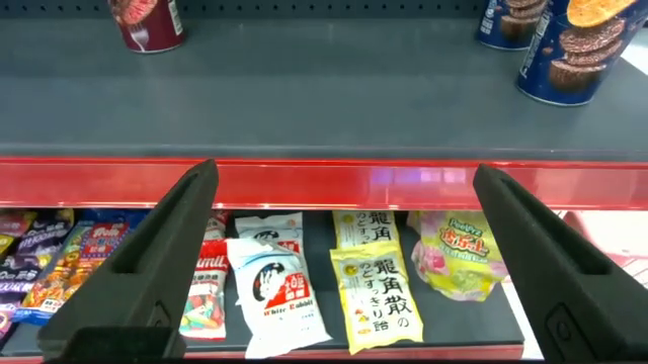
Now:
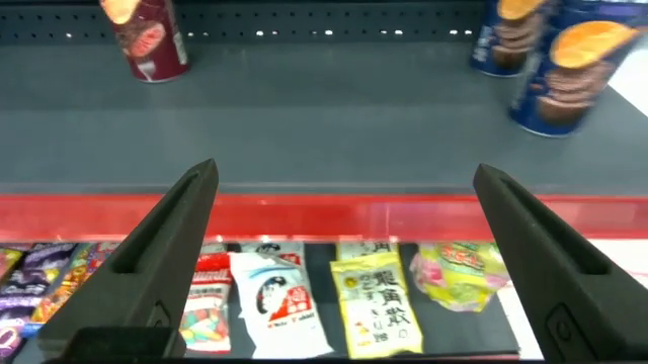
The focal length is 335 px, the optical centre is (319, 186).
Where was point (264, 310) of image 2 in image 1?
[261, 297]
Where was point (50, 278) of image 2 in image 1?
[42, 264]
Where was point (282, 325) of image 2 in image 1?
[280, 312]
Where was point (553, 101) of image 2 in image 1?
[566, 66]
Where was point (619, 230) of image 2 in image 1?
[635, 200]
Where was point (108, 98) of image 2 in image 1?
[100, 67]
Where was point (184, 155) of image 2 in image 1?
[176, 120]
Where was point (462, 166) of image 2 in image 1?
[469, 133]
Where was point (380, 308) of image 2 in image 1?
[380, 297]
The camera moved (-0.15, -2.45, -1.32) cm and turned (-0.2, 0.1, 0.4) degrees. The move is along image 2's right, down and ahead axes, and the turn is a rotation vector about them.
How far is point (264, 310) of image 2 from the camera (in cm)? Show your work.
Match in image 1: (261, 297)
Lens distortion: small
With the camera's turn undone = (261, 297) rotated by (0.2, -0.1, -0.4) degrees = (261, 296)
Shift in y = 296 − 310 = -14 px
Pixels from centre = 296 − 186 = 110 px
Depth = (focal length × move down − pixels from centre × move ahead) ÷ shift = (335 × (-2.45) − 110 × (-1.32)) ÷ (-14) = (-820.75 − (-145.2)) ÷ (-14) = -675.55 ÷ (-14) = 48.3 cm
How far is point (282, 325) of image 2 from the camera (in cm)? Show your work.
Match in image 1: (280, 312)
Lens distortion: small
With the camera's turn undone = (280, 312) rotated by (0.2, -0.1, -0.4) degrees = (280, 311)
Shift in y = 311 − 325 = -14 px
Pixels from centre = 311 − 186 = 125 px
Depth = (focal length × move down − pixels from centre × move ahead) ÷ shift = (335 × (-2.45) − 125 × (-1.32)) ÷ (-14) = (-820.75 − (-165)) ÷ (-14) = -655.75 ÷ (-14) = 46.8 cm
